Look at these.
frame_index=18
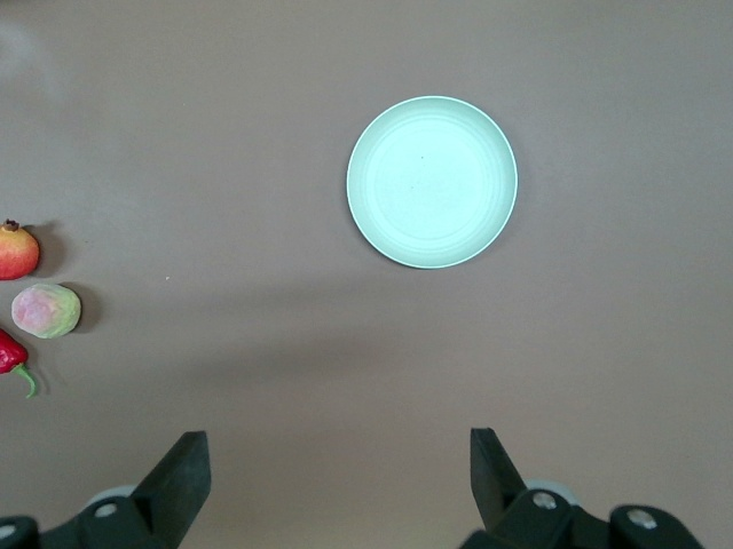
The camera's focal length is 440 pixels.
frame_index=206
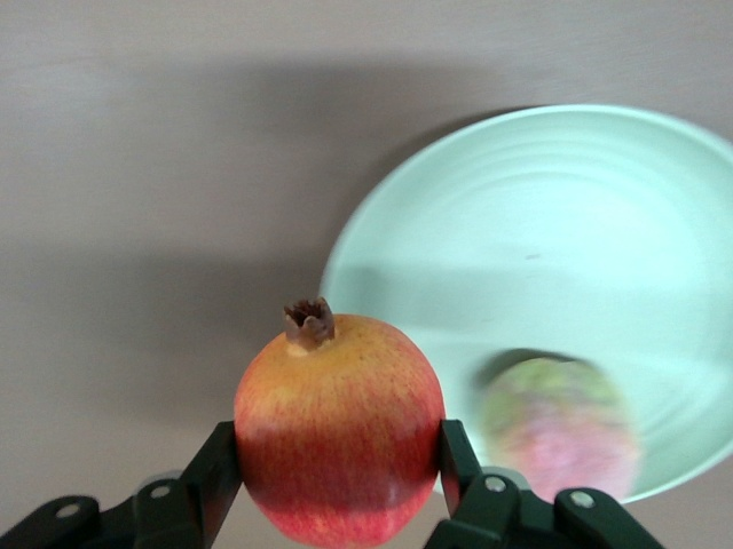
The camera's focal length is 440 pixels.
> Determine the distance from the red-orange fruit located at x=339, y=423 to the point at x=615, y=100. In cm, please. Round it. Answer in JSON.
{"value_cm": 18}
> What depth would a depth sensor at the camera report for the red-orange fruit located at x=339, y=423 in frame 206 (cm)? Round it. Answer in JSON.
{"value_cm": 13}
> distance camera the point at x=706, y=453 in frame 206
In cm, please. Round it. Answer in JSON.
{"value_cm": 23}
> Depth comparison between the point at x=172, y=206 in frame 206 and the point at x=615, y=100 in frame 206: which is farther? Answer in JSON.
{"value": "point at x=172, y=206 in frame 206"}
